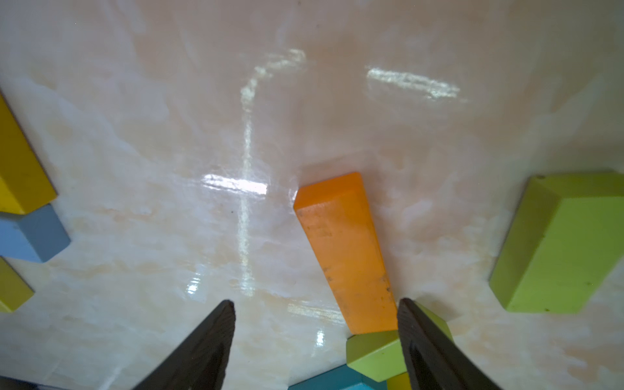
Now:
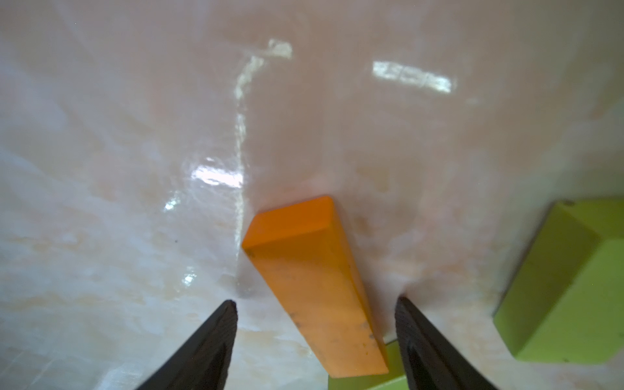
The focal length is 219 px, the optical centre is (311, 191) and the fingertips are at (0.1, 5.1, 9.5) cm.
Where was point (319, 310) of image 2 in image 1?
[347, 265]
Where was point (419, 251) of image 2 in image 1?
[427, 219]
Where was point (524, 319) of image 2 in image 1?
[510, 276]
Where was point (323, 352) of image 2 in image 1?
[347, 306]
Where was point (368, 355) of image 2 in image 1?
[385, 308]
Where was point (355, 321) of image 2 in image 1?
[375, 275]
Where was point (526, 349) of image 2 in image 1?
[513, 301]
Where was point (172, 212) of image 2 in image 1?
[232, 187]
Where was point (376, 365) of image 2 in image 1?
[390, 319]
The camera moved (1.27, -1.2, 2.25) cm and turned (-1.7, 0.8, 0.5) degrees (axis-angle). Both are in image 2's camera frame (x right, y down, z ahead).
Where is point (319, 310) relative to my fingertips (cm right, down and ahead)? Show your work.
Match in image 1: (347, 265)
Lens distortion: small
Corrected for the turn = (347, 265) rotated by (1.7, -0.8, -0.5) degrees = (344, 257)
Parallax in y = 257 - 310 = -53 px
Pixels from centre = 257 - 191 = 66 px
Depth = (focal length * move down - pixels from centre * move ahead) / parallax = (219 * (-1.2) - 66 * 2.25) / (-53) = (-262.8 - 148.5) / (-53) = -411.3 / (-53) = 7.8 cm
Right of the camera ≈ 0.3 cm
Down from the camera ≈ 3.9 cm
Offset = (right, down, depth) - fingertips = (0.3, 3.9, 7.8) - (0.1, 5.1, 9.5) = (0.2, -1.2, -1.7) cm
Between the fingers? maybe
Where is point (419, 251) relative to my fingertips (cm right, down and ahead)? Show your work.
Match in image 1: (427, 219)
Lens distortion: small
Corrected for the turn = (427, 219) rotated by (1.7, -0.8, -0.5) degrees = (423, 211)
Parallax in y = 211 - 251 = -40 px
Pixels from centre = 211 - 191 = 20 px
Depth = (focal length * move down - pixels from centre * move ahead) / parallax = (219 * (-1.2) - 20 * 2.25) / (-40) = (-262.8 - 45) / (-40) = -307.8 / (-40) = 7.7 cm
Right of the camera = (x - centre x) * depth / focal length = (419 - 311) * 7.7 / 219 = 3.8 cm
Down from the camera = (y - centre y) * depth / focal length = (251 - 191) * 7.7 / 219 = 2.1 cm
Offset = (right, down, depth) - fingertips = (3.8, 2.1, 7.7) - (0.1, 5.1, 9.5) = (3.7, -3.0, -1.8) cm
Between the fingers? no
